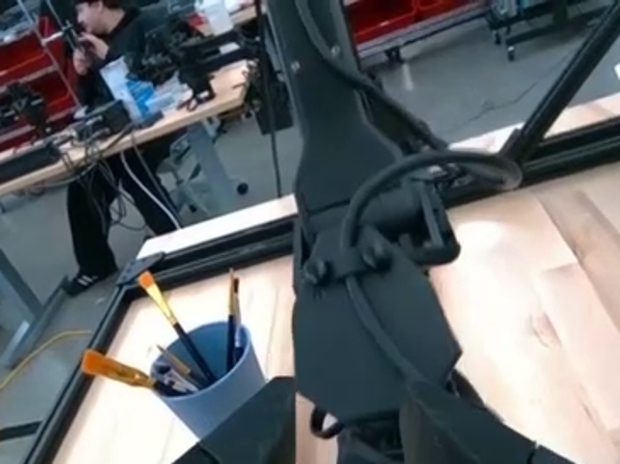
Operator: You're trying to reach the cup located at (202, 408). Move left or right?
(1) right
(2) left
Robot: 2
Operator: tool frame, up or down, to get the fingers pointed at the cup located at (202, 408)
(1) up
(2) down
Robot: 2
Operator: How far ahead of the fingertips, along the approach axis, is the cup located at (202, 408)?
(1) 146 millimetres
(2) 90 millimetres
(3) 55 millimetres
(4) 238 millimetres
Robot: 4
